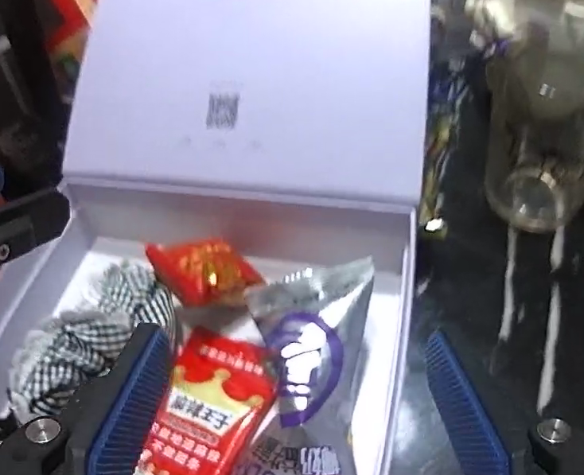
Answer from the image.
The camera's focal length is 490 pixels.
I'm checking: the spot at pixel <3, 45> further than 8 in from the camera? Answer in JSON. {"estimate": true}
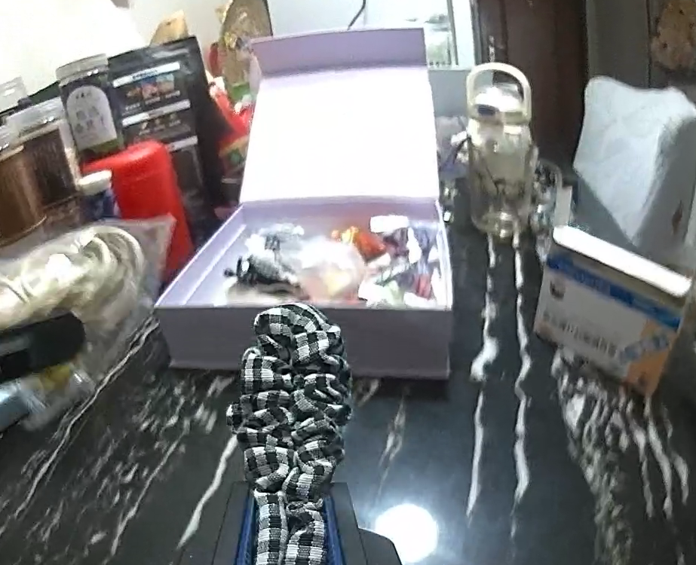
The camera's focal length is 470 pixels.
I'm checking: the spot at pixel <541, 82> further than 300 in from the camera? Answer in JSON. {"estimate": false}
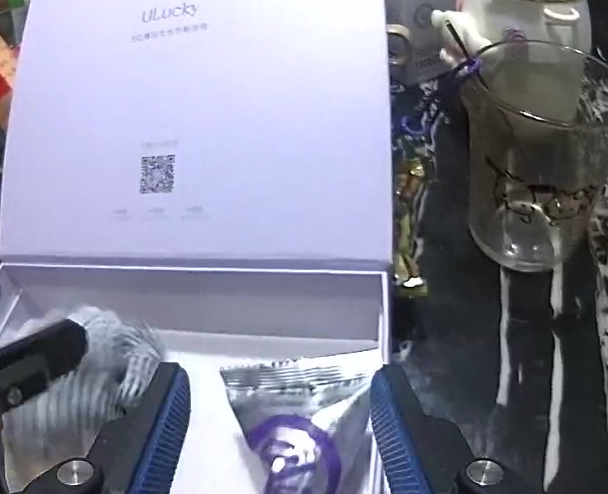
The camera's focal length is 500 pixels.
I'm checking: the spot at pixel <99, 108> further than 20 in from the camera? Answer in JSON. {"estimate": false}
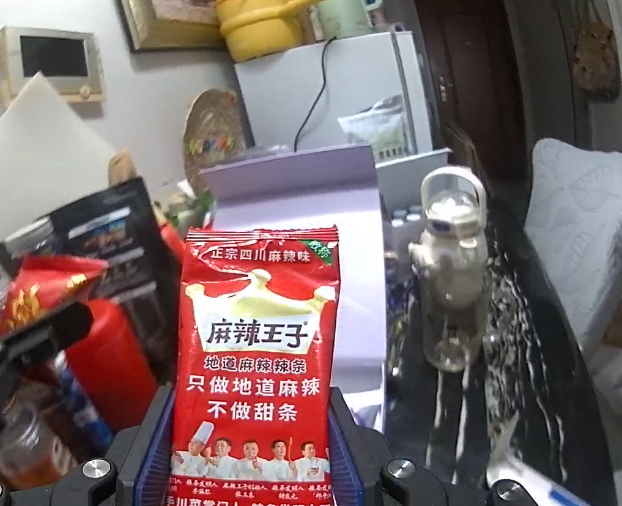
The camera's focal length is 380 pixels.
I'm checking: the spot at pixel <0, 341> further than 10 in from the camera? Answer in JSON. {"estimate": false}
